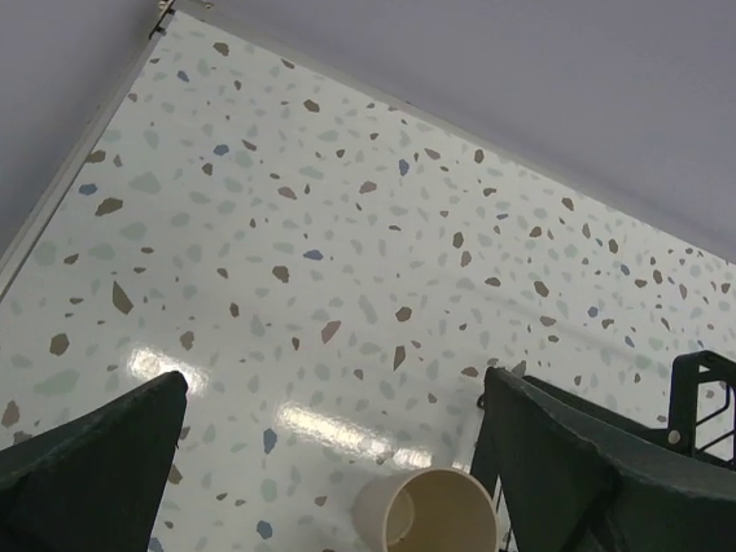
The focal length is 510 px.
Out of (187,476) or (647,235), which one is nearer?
(187,476)

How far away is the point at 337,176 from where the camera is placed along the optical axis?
21.72 inches

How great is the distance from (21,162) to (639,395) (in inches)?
26.50

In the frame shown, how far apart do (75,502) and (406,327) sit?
0.441 metres

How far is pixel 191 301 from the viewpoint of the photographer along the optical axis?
465mm

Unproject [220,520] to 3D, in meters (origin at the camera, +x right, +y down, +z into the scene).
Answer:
(-0.123, 0.205, 0.413)

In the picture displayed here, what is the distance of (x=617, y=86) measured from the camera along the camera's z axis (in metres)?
0.530

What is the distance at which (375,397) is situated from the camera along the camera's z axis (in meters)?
0.484

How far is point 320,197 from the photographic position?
1.763 feet

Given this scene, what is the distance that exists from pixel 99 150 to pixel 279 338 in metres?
0.252

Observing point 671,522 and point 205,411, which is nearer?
point 671,522

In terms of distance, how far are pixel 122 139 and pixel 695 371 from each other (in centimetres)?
51.5

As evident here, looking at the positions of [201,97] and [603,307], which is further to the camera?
[603,307]

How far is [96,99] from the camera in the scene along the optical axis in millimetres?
502

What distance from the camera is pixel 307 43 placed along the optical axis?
1.959 feet

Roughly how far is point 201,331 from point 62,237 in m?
0.150

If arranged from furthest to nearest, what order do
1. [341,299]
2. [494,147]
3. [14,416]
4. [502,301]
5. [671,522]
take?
[494,147] > [502,301] > [341,299] > [14,416] > [671,522]

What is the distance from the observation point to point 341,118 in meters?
0.577

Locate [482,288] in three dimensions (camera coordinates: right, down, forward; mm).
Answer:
(126, 14, 558)

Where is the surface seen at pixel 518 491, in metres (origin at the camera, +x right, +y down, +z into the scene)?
(0.035, 0.050, 0.116)

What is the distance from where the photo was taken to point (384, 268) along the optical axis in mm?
531

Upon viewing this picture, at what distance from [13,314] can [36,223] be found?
0.086 metres

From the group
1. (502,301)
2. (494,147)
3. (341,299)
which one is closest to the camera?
(341,299)
